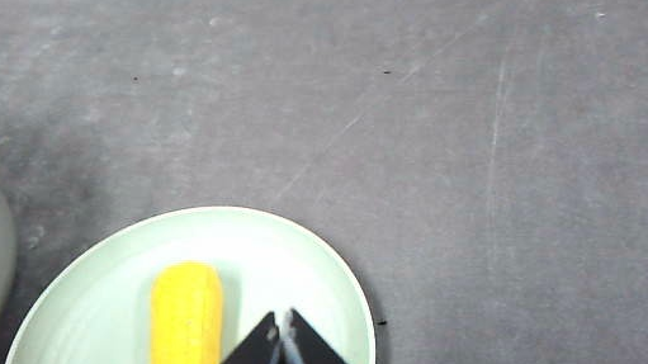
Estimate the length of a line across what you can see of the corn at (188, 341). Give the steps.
Real size ≈ 3.6 cm
Endpoints: (151, 341), (220, 342)
Apparent size = √((220 − 151)² + (342 − 341)²) = 69 px
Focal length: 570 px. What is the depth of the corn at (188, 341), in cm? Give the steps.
Distance = focal length × real size ÷ apparent size = 570 × 3.6 ÷ 69 = 29.7 cm
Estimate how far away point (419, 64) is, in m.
0.497
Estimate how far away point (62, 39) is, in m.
0.589
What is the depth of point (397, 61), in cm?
50.2
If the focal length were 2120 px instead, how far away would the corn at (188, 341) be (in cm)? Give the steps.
Distance = focal length × real size ÷ apparent size = 2120 × 3.6 ÷ 69 = 110.6 cm
